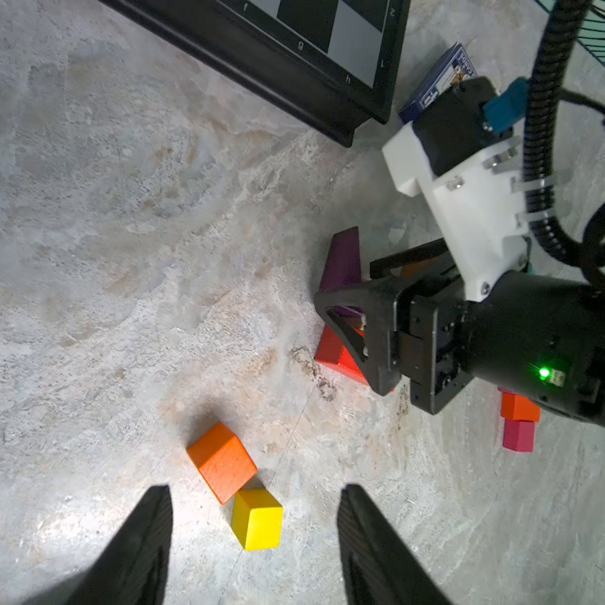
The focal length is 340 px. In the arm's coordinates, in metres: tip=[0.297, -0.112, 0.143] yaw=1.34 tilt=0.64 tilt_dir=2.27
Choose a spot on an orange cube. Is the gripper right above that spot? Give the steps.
Orange cube: at (221, 462)
Going straight down, the gripper lands at: (165, 399)
Error right in the image ≈ 0.027 m
Error up in the image ≈ -0.033 m
Image right, in the arm's axes = (cos(yaw), sin(yaw)) = (cos(1.34), sin(1.34)) = (0.229, 0.973)
Image up, in the arm's axes = (-sin(yaw), cos(yaw)) = (-0.973, 0.229)
Move = error right * image right + error up * image up = 0.027 * (0.229, 0.973) + (-0.033) * (-0.973, 0.229) = (0.038, 0.019) m
Goal = tip + move = (0.297, -0.112) + (0.038, 0.019) = (0.335, -0.093) m
Length of the move = sqrt(0.038^2 + 0.019^2) = 0.042 m
Lined up (within 0.02 m)? 0.042 >= 0.02, so no
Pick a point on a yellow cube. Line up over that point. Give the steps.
Yellow cube: at (256, 519)
Going straight down, the gripper lands at: (165, 399)
Error right in the image ≈ 0.053 m
Error up in the image ≈ -0.072 m
Image right, in the arm's axes = (cos(yaw), sin(yaw)) = (cos(1.34), sin(1.34)) = (0.229, 0.973)
Image up, in the arm's axes = (-sin(yaw), cos(yaw)) = (-0.973, 0.229)
Move = error right * image right + error up * image up = 0.053 * (0.229, 0.973) + (-0.072) * (-0.973, 0.229) = (0.082, 0.035) m
Goal = tip + move = (0.297, -0.112) + (0.082, 0.035) = (0.379, -0.077) m
Length of the move = sqrt(0.082^2 + 0.035^2) = 0.089 m
Already lined up (within 0.02 m)? 0.089 >= 0.02, so no
